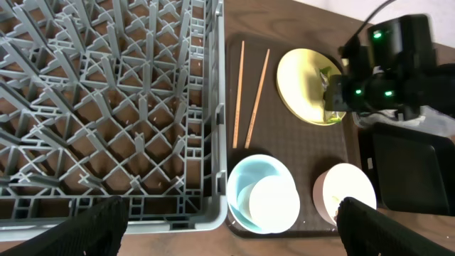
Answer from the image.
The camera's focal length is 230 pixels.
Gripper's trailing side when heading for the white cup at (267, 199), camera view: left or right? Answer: left
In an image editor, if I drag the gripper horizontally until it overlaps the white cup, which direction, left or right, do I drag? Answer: right
